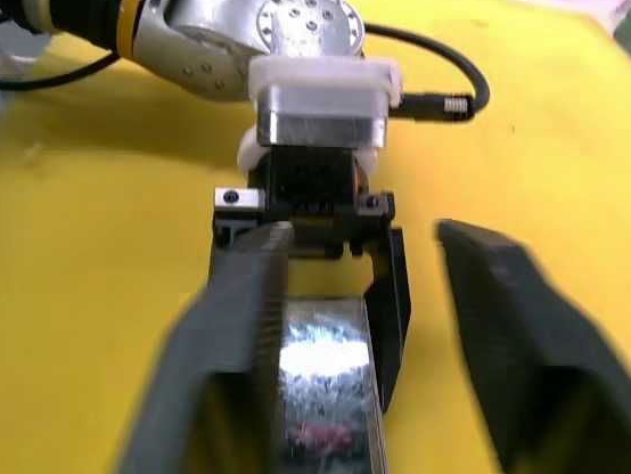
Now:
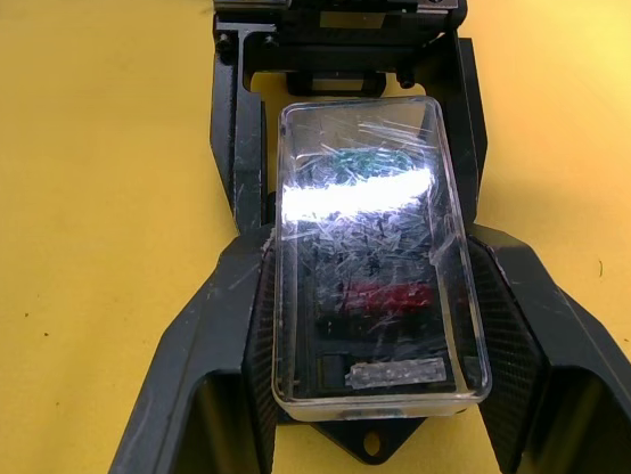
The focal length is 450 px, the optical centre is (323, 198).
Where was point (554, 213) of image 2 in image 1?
hidden
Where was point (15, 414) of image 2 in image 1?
out of view
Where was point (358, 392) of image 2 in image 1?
out of view
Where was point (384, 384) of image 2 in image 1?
out of view
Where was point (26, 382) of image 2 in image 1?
out of view
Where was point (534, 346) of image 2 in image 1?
on the gripper
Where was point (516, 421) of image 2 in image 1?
on the gripper
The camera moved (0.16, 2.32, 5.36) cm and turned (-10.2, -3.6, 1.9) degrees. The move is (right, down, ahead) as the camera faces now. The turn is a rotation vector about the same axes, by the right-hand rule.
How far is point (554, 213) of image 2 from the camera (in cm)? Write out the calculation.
Match in image 1: hidden, so can't triangulate
Estimated depth ≈ 15.0 cm
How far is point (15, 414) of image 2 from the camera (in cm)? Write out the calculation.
Match in image 1: out of view, so can't triangulate
Estimated depth ≈ 10.1 cm
